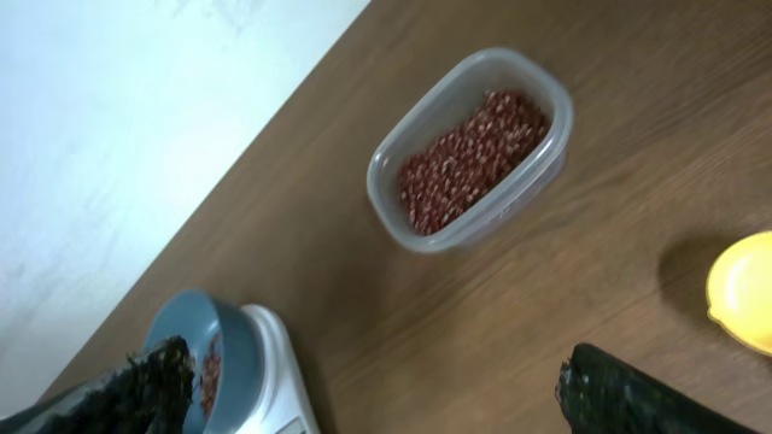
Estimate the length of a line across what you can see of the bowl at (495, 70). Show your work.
Real size ≈ 16.1 cm
Edges: (391, 234), (550, 76)
Size in pixels = √((550 − 391)² + (234 − 76)²) = 224 px
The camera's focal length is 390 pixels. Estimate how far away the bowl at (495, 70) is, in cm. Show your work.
Depth = focal length × real size / size in pixels = 390 × 16.1 / 224 = 28.0 cm
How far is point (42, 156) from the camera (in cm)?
51.9
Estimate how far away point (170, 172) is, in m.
0.614
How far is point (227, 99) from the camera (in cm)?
56.6
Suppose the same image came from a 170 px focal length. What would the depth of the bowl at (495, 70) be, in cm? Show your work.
Depth = focal length × real size / size in pixels = 170 × 16.1 / 224 = 12.2 cm
